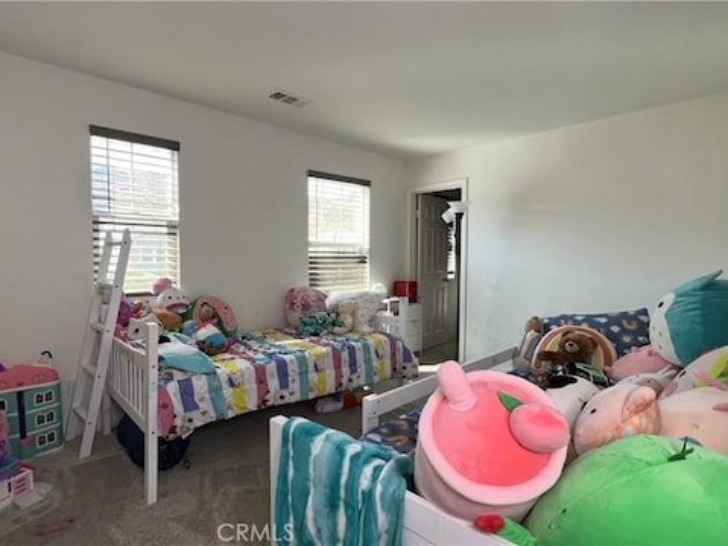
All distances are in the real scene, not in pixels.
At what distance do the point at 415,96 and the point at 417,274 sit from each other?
7.76ft

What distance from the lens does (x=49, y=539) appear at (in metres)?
1.67

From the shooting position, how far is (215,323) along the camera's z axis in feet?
9.67

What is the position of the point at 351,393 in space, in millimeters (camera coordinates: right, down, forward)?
(-101, 940, 3263)

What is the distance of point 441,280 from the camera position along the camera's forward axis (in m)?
5.36

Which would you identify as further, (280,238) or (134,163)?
(280,238)

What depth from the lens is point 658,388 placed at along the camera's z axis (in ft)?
4.81

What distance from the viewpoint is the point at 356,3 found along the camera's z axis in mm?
1819

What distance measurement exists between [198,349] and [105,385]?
25.9 inches

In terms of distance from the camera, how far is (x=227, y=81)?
2.64m

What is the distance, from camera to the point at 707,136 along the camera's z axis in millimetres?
2925

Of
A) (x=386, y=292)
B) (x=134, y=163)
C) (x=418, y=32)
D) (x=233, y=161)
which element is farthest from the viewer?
(x=386, y=292)

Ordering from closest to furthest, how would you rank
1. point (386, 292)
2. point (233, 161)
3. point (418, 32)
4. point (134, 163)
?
1. point (418, 32)
2. point (134, 163)
3. point (233, 161)
4. point (386, 292)

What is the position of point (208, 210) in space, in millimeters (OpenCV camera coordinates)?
(-1192, -479, 3152)

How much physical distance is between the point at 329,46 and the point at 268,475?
2299mm

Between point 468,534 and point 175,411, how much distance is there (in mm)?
1709

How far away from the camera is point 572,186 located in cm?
356

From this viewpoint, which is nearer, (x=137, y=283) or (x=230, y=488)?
(x=230, y=488)

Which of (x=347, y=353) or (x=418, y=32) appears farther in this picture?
(x=347, y=353)

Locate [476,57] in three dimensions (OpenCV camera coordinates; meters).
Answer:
(0.62, -1.19, 2.31)

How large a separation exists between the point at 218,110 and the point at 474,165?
2.47 metres

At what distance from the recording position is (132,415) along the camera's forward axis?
214 centimetres

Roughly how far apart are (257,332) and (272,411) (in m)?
0.64
